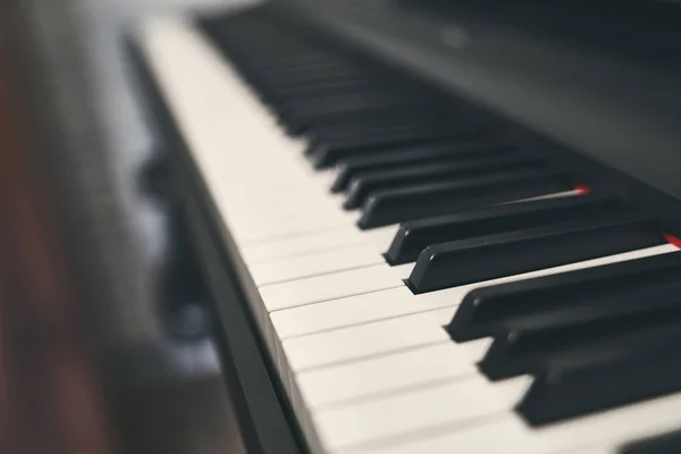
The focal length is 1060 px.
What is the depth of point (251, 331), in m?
0.370
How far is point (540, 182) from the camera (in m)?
0.398
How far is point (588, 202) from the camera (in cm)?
36.8
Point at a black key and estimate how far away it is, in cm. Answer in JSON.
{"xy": [530, 250], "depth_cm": 33.8}
